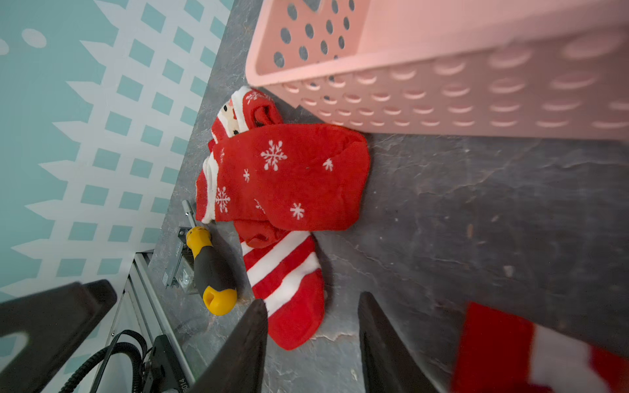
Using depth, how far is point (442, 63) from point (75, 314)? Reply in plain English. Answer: The segment joining point (442, 63) and point (75, 314) has a length of 6 in.
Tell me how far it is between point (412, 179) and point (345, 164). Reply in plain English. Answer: distance from point (412, 179) to point (345, 164) is roughly 2 in
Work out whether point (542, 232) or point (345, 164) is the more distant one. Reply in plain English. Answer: Seen from the camera, of point (542, 232) and point (345, 164) the further one is point (345, 164).
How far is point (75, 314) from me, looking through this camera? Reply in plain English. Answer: Point (75, 314) has a depth from the camera of 3 in.
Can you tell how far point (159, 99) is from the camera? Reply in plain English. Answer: The depth of point (159, 99) is 16 in.
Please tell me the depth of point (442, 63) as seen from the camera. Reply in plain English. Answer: The camera sees point (442, 63) at a depth of 3 in.
